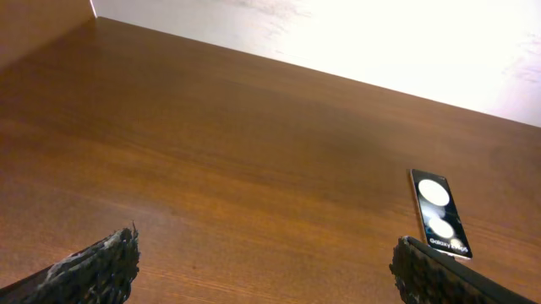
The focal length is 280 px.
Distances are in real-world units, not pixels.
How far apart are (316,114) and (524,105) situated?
57.4 cm

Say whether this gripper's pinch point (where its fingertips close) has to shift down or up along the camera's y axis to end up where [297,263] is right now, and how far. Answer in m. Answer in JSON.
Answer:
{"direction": "down", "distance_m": 0.115}

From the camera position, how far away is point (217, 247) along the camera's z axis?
365 mm

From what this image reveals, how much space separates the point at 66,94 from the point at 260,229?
44.8 centimetres

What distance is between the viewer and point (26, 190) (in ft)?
1.213

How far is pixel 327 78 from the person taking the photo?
0.728 meters

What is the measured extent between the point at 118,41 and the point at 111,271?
2.446 feet

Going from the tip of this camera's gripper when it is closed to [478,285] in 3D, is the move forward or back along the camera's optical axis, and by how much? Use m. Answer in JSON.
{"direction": "back", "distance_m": 0.033}

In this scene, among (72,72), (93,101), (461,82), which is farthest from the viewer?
(461,82)

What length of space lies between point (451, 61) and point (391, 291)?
58.5 centimetres

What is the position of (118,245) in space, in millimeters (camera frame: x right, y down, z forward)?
(-47, 29, 84)

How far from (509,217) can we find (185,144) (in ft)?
1.966

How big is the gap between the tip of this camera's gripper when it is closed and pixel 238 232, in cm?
30.3

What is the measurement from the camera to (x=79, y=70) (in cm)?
56.8

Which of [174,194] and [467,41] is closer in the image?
[174,194]

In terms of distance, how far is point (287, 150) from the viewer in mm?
514

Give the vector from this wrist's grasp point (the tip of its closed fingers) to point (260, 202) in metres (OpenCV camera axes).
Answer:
(-0.015, 0.043, 0.330)

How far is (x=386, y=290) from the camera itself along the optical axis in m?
0.365

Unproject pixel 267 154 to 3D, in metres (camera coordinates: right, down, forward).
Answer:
(-0.006, 0.003, 0.499)

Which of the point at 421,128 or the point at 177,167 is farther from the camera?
the point at 421,128

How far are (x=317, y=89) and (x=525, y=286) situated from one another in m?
0.520

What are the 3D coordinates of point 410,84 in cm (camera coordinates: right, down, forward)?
(37.1, -18.3, 72.6)

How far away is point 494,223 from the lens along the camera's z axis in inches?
18.88

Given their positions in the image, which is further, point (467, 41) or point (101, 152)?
point (467, 41)

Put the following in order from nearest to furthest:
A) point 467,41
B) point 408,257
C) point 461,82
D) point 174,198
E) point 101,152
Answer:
point 408,257 → point 174,198 → point 101,152 → point 467,41 → point 461,82

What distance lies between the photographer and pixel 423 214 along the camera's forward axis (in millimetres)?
459

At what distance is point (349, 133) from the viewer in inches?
23.08
